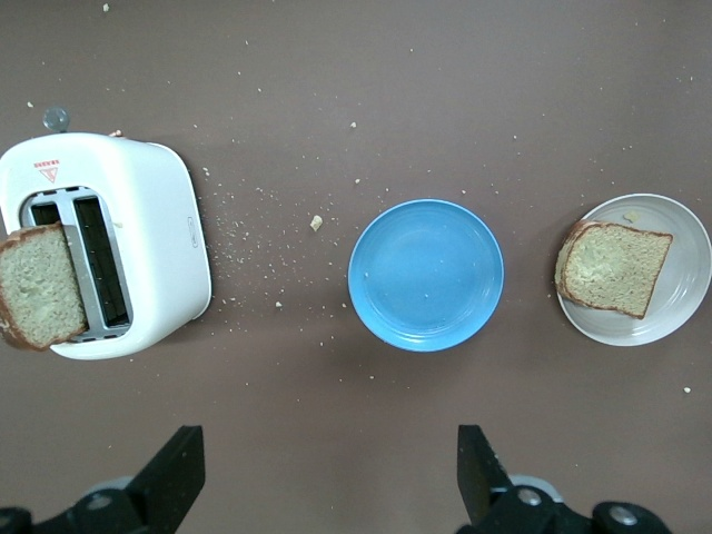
### the bare blue plate @ (426, 275) how wide
(in cm) Round it. Format: JSON
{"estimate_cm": 20}

### How long would a straight line from the bare blue plate @ (426, 275) to the beige plate @ (688, 292) be, in cm? Round it. Format: JSON
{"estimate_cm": 34}

### Which sits closer to the camera, the white toaster @ (158, 247) or the beige plate @ (688, 292), in this frame? Format: JSON
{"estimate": "white toaster"}

